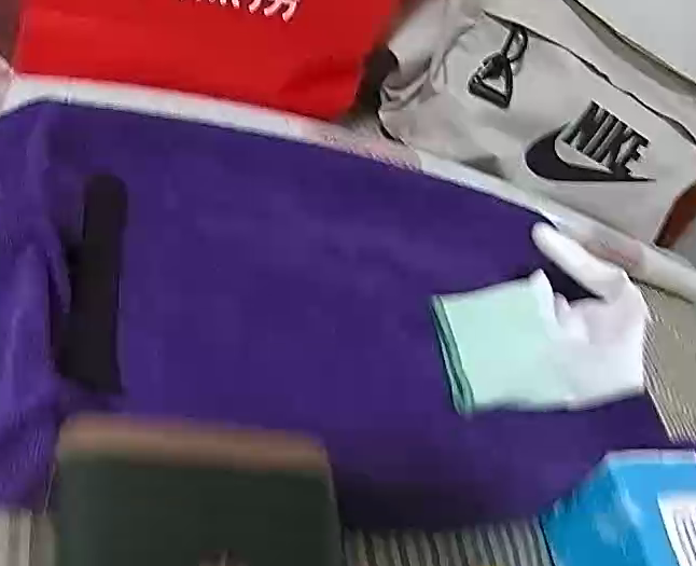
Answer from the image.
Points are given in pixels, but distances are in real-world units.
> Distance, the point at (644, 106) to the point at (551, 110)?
They're about 11.1 cm apart.
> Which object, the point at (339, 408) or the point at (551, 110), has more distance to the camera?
It would be the point at (551, 110).
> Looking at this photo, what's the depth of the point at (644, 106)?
50.8 cm or so.
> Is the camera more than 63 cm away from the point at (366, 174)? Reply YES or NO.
NO
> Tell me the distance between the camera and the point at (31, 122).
That's 28.4 cm.
